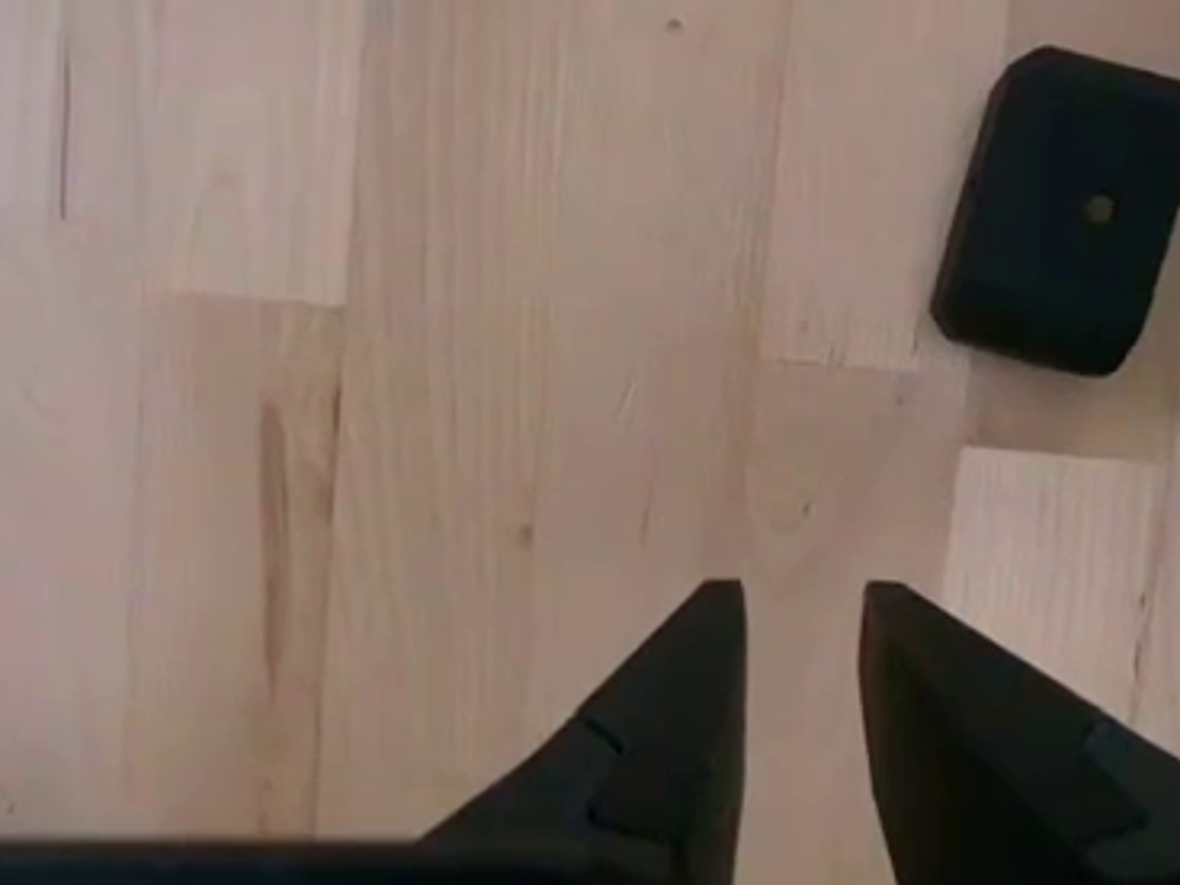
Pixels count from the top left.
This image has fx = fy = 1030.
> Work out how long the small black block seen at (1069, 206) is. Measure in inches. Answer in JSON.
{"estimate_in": 2.5}
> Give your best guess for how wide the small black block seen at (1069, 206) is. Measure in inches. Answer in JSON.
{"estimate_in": 1.7}
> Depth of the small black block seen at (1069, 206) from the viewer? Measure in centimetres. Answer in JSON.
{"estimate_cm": 20.7}
